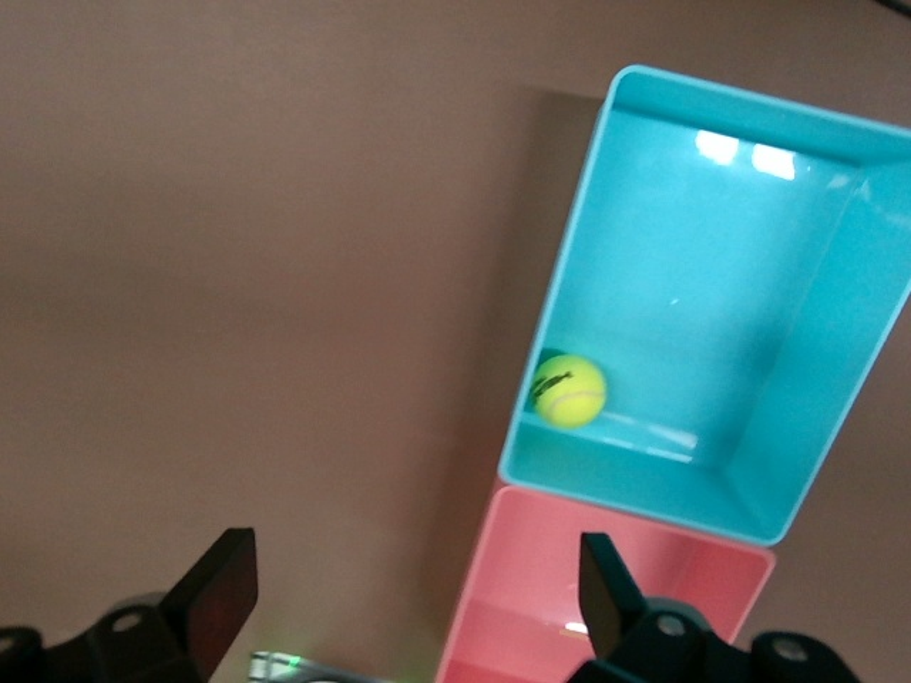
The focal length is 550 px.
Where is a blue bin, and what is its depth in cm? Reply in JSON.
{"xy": [732, 281], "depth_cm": 48.5}
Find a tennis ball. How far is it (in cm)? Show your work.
Pixel: (567, 383)
Endpoints: (542, 416), (594, 364)
Size in the image = sqrt((594 - 542)**2 + (416 - 364)**2) = 74 px
True size ~ 6.4 cm
Distance from the camera = focal length * true size / size in the image = 550 * 6.4 / 74 = 47.6 cm
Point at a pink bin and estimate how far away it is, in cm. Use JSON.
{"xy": [517, 632], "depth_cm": 62.2}
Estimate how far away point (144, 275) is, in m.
0.528
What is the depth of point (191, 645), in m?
0.114
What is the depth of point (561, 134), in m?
0.458
